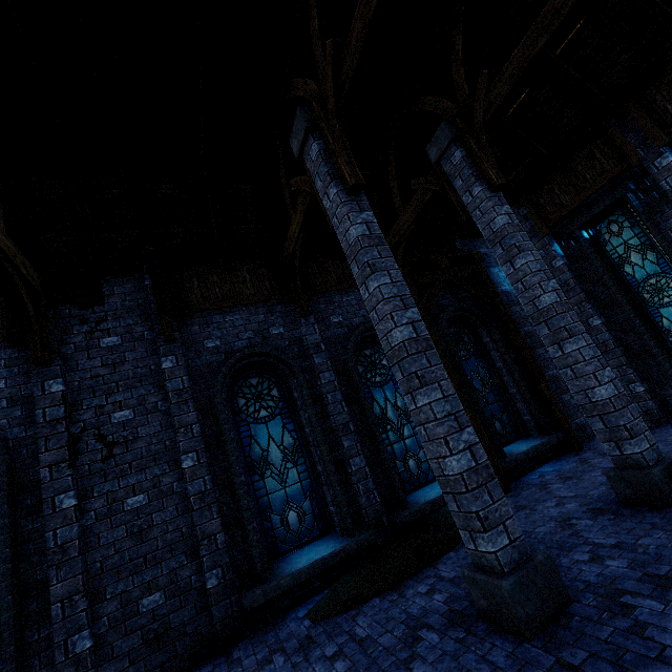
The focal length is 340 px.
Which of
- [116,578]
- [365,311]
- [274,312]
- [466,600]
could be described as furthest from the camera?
[365,311]

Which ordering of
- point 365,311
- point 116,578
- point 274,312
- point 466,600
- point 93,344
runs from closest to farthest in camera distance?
point 466,600 → point 116,578 → point 93,344 → point 274,312 → point 365,311

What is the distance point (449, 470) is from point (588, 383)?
3067mm

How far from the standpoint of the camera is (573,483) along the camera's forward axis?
22.0 feet

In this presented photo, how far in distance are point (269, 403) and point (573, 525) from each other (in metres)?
5.76

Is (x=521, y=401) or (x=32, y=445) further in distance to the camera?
(x=521, y=401)

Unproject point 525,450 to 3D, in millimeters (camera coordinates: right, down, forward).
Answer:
(4658, 2826, 8258)

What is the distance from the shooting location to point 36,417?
18.5 ft

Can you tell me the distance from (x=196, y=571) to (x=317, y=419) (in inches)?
127

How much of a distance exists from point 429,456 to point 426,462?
4.45 meters

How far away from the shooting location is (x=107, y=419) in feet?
19.7

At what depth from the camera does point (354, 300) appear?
8.87 meters

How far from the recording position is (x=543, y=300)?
18.4 feet

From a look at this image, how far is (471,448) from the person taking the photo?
3.88 metres

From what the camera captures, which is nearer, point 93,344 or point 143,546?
point 143,546

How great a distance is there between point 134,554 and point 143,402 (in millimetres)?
2472

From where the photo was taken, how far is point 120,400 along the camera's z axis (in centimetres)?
620

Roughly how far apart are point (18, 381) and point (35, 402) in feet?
1.71

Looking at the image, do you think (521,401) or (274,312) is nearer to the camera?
(274,312)

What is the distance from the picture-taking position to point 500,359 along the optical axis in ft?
31.6

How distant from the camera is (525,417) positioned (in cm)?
923

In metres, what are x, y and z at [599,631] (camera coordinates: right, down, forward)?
(2.35, 2.64, 3.00)

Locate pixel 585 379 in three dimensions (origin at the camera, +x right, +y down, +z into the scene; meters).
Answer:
(3.88, 0.68, 5.23)
